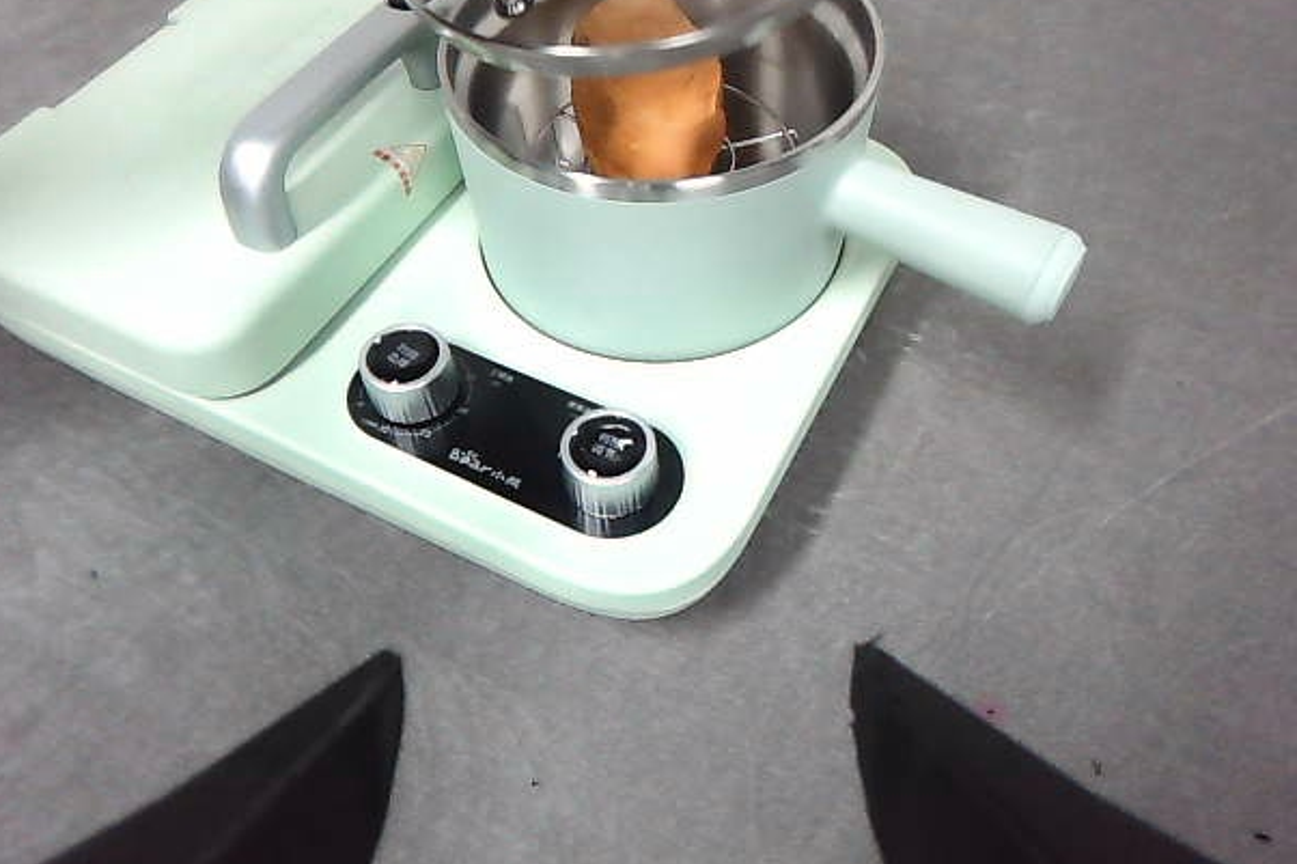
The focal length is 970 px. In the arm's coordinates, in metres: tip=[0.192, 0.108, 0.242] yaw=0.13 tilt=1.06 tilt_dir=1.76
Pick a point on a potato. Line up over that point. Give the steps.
Potato: at (647, 80)
Spot straight below the gripper: below the image
Error right in the image ~ 0.000 m
Error up in the image ~ 0.252 m
Image right, in the arm's axes = (cos(yaw), sin(yaw)) = (cos(0.13), sin(0.13)) = (0.992, 0.130)
Image up, in the arm's axes = (-sin(yaw), cos(yaw)) = (-0.130, 0.992)
Move = error right * image right + error up * image up = 0.000 * (0.992, 0.130) + 0.252 * (-0.130, 0.992) = (-0.033, 0.250) m
New position = tip + move = (0.192, 0.108) + (-0.033, 0.250) = (0.159, 0.358) m
Distance to move = sqrt((-0.033)**2 + 0.250**2) = 0.252 m
Lined up already (within 0.02 m)? 0.252 >= 0.02, so no
